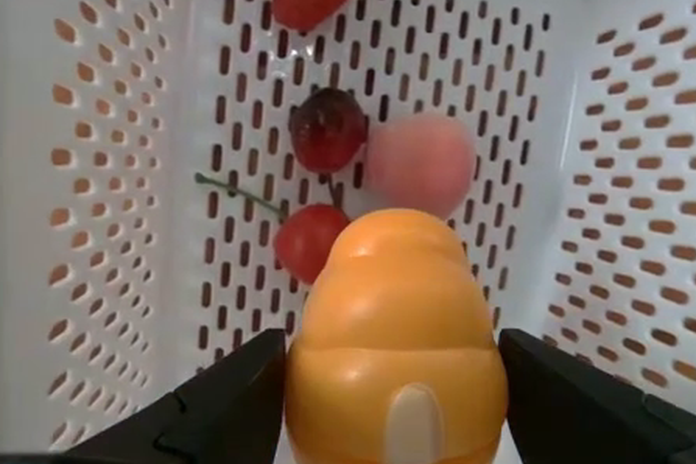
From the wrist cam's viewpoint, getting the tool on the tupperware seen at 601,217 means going up.
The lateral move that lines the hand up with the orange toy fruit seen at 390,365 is 4 mm to the left.
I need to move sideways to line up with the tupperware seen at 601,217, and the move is 65 mm to the right.
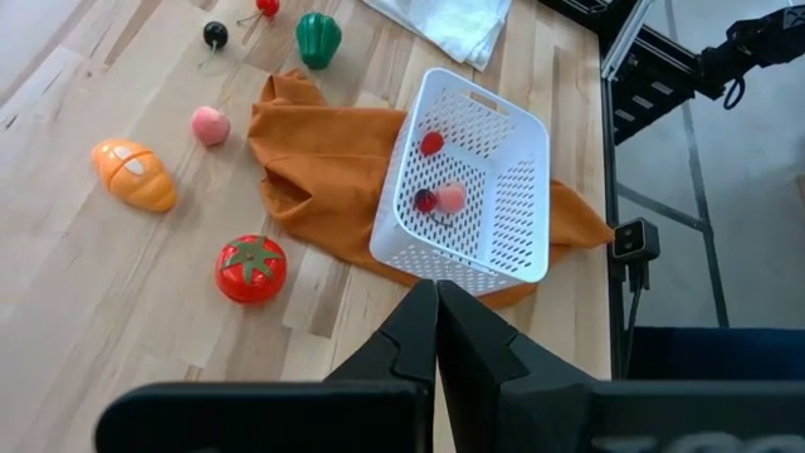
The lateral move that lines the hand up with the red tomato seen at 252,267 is 126 mm to the left.
